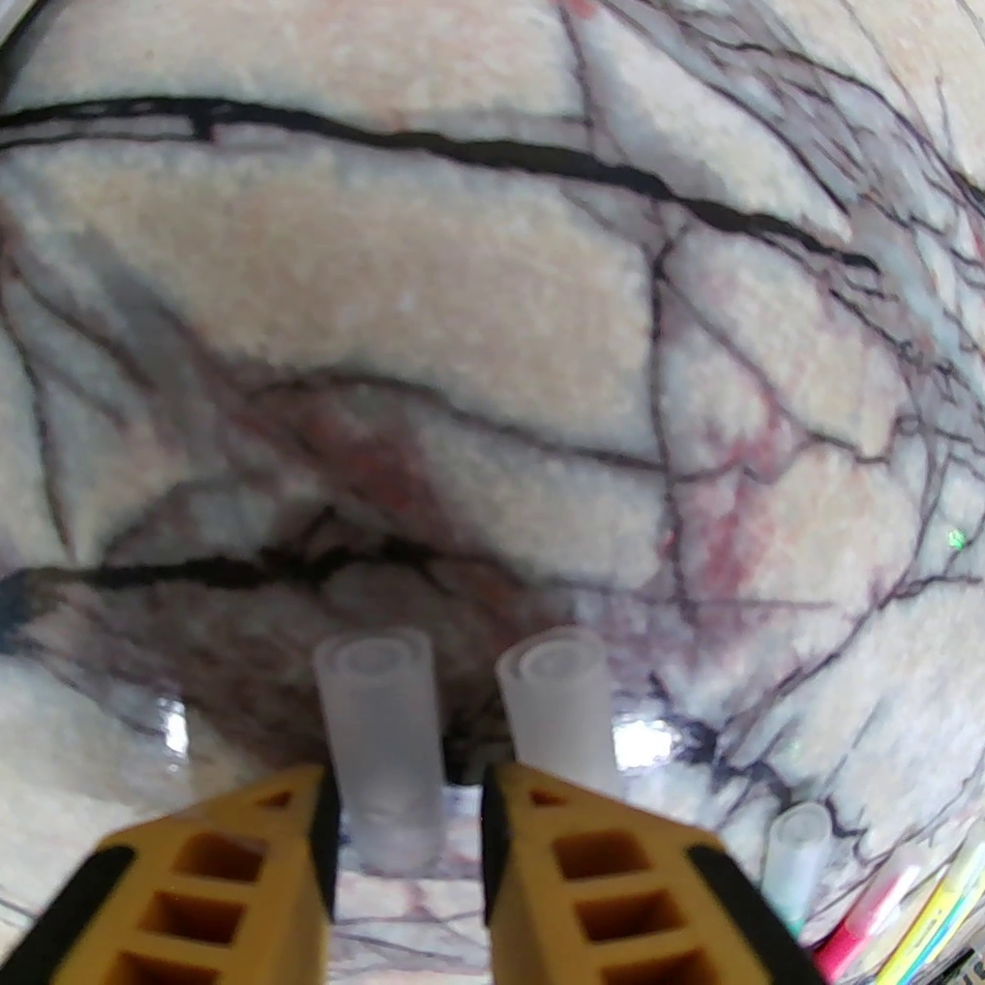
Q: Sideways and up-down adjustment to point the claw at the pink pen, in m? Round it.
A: Right by 0.16 meters; down by 0.11 meters
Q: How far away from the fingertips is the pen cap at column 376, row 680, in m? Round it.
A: 0.02 meters
